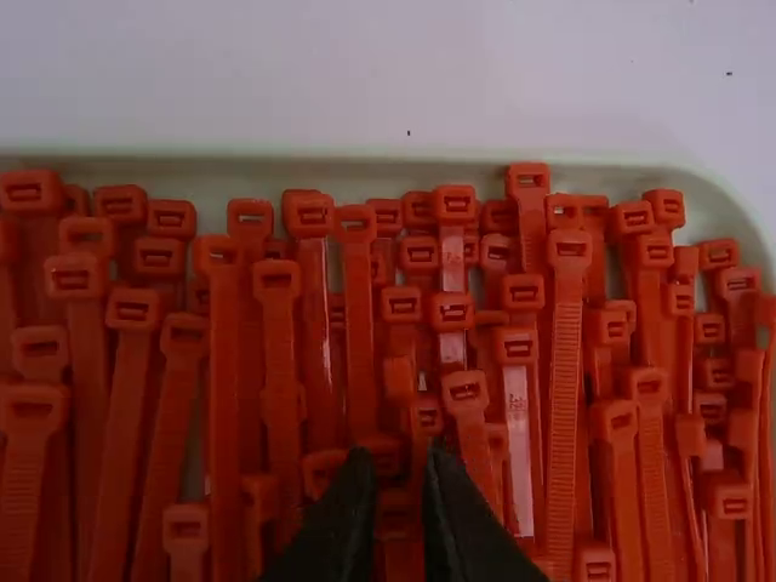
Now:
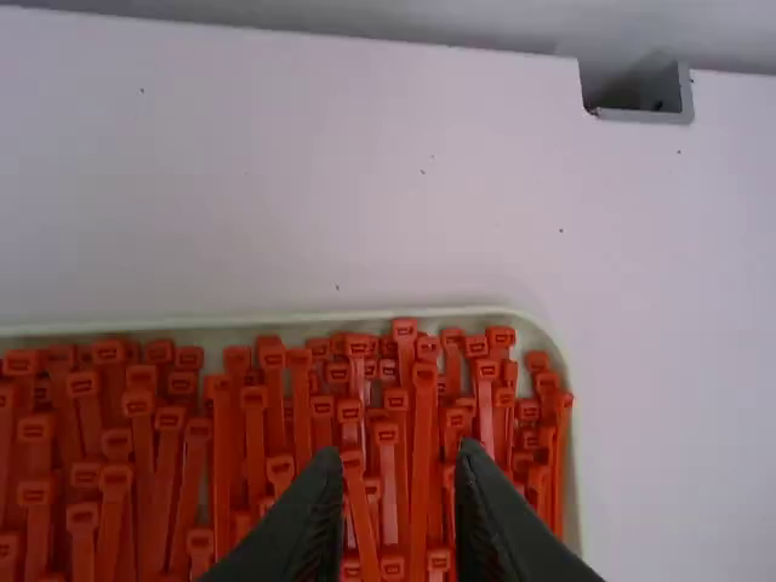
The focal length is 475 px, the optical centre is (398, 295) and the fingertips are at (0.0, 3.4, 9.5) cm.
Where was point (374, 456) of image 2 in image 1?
[497, 385]
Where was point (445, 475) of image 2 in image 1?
[607, 420]
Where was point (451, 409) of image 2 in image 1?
[607, 311]
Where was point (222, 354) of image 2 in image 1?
[225, 211]
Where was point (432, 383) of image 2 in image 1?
[582, 264]
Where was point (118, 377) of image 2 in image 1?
[45, 237]
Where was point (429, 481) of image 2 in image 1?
[577, 433]
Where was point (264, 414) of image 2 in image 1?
[296, 306]
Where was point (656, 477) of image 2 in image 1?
out of view
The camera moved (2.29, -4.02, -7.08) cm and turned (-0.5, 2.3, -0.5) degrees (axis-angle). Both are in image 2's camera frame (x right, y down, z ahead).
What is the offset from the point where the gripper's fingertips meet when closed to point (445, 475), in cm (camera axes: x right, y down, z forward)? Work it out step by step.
In image 1: (607, 420)
Lens distortion: small
Without the rotation = (607, 420) rotated by (0.5, -2.3, 0.5) degrees = (583, 415)
Shift in x = 583 − 445 = 138 px
Pixels from centre = 583 − 398 = 185 px
Depth = (focal length × move right − pixels from centre × move ahead) / shift = (475 × 2.29 − 185 × (-7.08)) / 138 = (1087.75 − (-1309.8)) / 138 = 2397.55 / 138 = 17.4 cm
Right of the camera = (x − centre x) × depth / focal length = (445 − 398) × 17.4 / 475 = 1.7 cm
Down from the camera = (y − centre y) × depth / focal length = (475 − 295) × 17.4 / 475 = 6.6 cm
Offset = (right, down, depth) − fingertips = (1.7, 6.6, 17.4) − (0.0, 3.4, 9.5) = (1.7, 3.2, 7.9) cm
Between the fingers? no
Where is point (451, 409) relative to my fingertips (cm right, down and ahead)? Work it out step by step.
In image 1: (607, 311)
Lens distortion: small
Without the rotation = (607, 311) rotated by (0.5, -2.3, 0.5) degrees = (584, 308)
Shift in x = 584 − 451 = 133 px
Pixels from centre = 584 − 398 = 186 px
Depth = (focal length × move right − pixels from centre × move ahead) / shift = (475 × 2.29 − 186 × (-7.08)) / 133 = (1087.75 − (-1316.88)) / 133 = 2404.63 / 133 = 18.1 cm
Right of the camera = (x − centre x) × depth / focal length = (451 − 398) × 18.1 / 475 = 2.0 cm
Down from the camera = (y − centre y) × depth / focal length = (409 − 295) × 18.1 / 475 = 4.3 cm
Offset = (right, down, depth) − fingertips = (2.0, 4.3, 18.1) − (0.0, 3.4, 9.5) = (2.0, 0.9, 8.6) cm
Between the fingers? no
